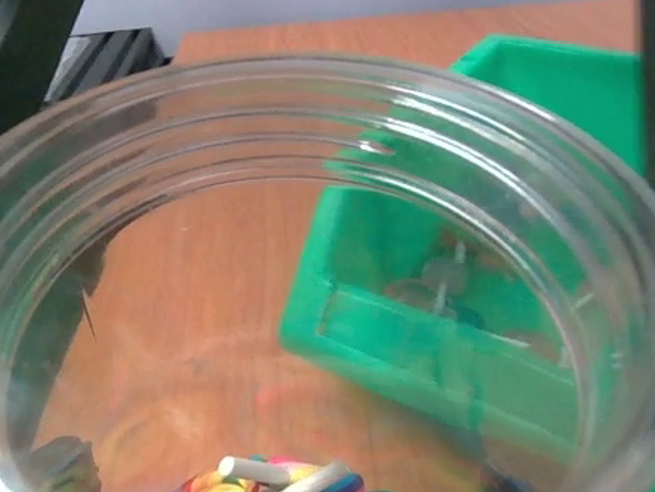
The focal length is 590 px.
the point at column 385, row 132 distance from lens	3.5 inches
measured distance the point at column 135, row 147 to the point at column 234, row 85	0.7 inches
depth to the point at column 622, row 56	10.2 inches
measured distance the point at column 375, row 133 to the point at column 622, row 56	8.4 inches
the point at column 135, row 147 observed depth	3.2 inches
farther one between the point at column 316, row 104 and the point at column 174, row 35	The point at column 174, row 35
